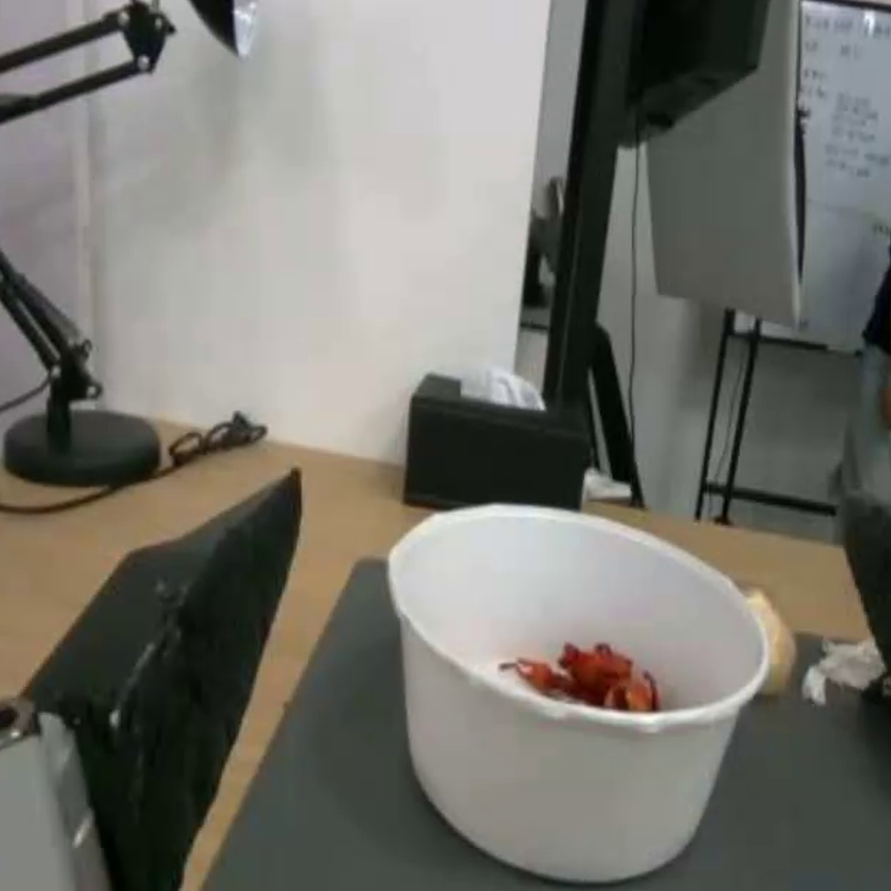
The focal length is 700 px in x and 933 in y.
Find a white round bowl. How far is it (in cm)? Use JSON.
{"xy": [575, 792], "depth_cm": 34.2}
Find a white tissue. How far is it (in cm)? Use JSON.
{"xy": [854, 667], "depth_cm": 58.7}
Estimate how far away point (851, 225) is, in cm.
269.9
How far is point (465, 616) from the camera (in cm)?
49.9
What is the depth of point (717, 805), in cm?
44.1
